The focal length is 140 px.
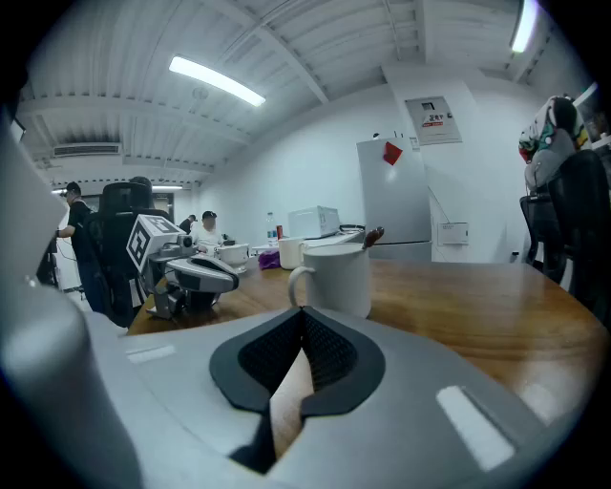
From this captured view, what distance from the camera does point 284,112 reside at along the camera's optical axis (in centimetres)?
184.6

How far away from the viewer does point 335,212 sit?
4.436 feet

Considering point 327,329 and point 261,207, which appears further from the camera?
point 261,207

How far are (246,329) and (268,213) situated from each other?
87.1cm

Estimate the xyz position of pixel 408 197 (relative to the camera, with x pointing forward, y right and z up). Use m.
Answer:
(0.894, 0.743, 0.321)

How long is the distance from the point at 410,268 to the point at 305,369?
1.083 feet

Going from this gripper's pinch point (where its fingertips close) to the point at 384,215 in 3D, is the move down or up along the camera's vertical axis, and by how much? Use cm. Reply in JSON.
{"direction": "up", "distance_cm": 24.7}

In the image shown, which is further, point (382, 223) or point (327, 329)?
point (382, 223)

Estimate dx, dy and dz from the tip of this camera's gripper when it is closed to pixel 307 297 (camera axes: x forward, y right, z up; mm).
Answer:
(65, 10, -16)

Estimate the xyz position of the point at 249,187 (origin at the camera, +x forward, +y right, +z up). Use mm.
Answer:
(2505, -1048, 1007)

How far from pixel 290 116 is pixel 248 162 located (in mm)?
1144

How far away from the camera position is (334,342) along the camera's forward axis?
72mm

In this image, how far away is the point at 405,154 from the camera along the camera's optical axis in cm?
84.3

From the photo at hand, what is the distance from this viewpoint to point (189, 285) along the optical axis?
0.164m

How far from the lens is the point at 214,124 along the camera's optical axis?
1740 millimetres

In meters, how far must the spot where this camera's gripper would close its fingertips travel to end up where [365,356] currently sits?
0.063

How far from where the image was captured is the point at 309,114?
169.7 cm

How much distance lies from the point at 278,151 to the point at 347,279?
8.114 ft

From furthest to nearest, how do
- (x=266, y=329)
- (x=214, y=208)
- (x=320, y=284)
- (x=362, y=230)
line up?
(x=214, y=208) > (x=362, y=230) > (x=320, y=284) > (x=266, y=329)

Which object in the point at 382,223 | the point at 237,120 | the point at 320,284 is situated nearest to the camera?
the point at 320,284

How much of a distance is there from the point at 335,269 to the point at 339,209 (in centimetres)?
163.7

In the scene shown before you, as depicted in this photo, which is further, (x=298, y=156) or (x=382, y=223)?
(x=298, y=156)

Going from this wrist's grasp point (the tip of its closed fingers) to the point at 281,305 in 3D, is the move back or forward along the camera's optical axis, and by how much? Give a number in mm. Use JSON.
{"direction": "forward", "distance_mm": 123}

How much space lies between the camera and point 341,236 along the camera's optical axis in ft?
3.760

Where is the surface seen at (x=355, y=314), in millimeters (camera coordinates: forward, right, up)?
(148, 56, -83)

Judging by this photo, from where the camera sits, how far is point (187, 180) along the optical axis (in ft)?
11.723

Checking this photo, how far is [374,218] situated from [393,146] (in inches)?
22.57
